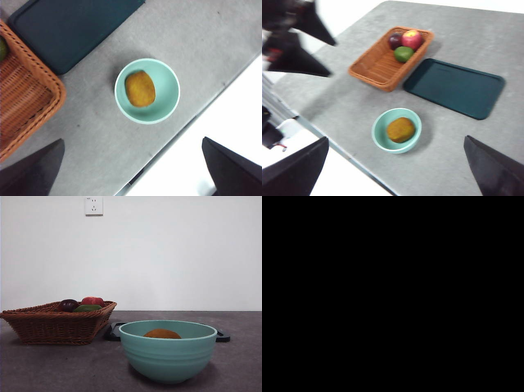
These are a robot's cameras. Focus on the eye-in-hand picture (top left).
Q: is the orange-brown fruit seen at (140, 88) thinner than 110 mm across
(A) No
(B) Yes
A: (B) Yes
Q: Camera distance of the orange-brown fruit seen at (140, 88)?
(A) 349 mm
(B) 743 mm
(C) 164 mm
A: (A) 349 mm
